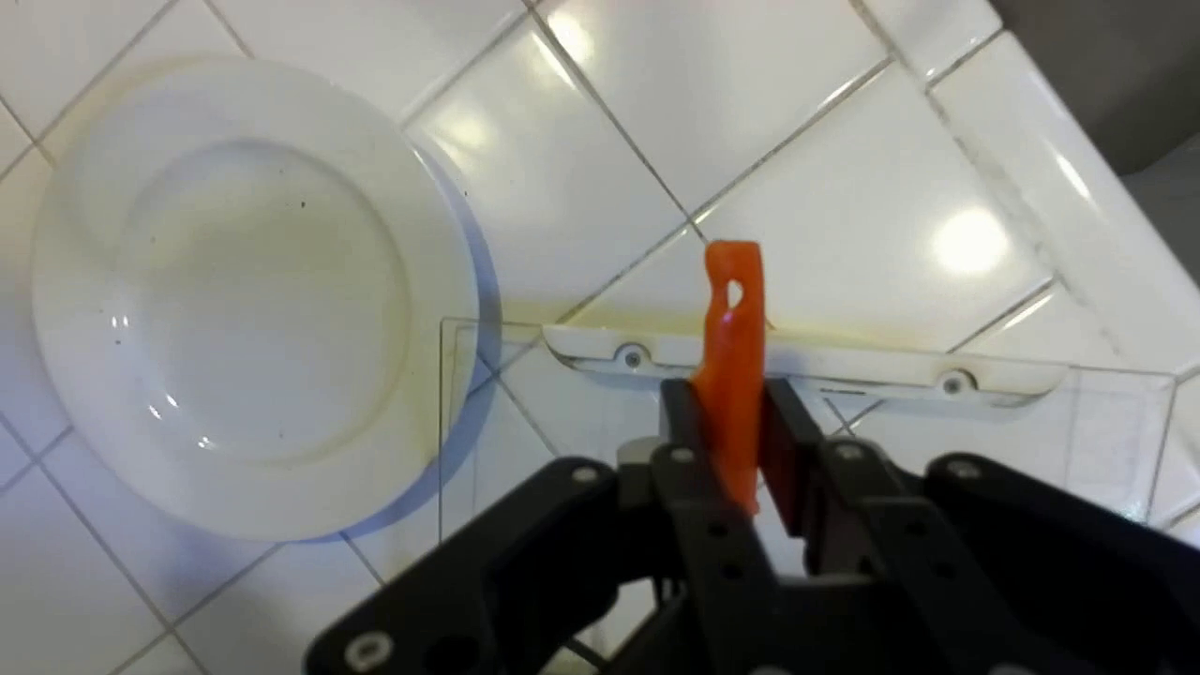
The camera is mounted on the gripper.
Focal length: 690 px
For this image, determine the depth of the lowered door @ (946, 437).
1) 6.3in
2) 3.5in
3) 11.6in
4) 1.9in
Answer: 3)
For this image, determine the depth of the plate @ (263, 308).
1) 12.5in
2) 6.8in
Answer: 1)
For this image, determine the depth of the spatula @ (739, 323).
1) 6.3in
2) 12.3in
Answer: 1)
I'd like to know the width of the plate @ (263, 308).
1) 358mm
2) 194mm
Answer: 2)
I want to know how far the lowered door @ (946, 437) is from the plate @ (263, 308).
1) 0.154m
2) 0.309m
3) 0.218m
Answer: 2)
